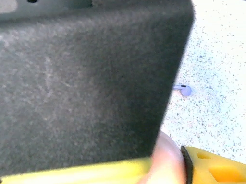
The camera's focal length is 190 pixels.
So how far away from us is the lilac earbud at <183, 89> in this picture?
Close to 11.0 inches.
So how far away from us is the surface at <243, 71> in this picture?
Close to 12.3 inches.
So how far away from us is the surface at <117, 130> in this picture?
Close to 1.9 inches.
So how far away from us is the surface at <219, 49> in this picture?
Close to 12.6 inches.
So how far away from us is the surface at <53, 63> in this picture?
Close to 1.5 inches.
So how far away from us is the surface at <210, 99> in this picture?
Close to 11.4 inches.
